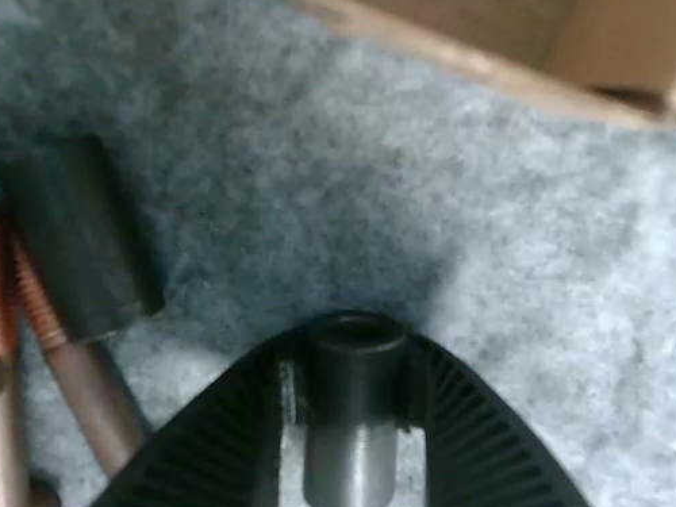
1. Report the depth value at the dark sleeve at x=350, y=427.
4.2 inches
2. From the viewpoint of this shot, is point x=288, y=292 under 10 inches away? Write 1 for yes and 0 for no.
1
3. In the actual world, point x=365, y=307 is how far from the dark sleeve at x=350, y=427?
1.0 inches
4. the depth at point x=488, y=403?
3.9 inches
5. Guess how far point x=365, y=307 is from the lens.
4.9 inches
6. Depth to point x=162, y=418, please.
5.2 inches
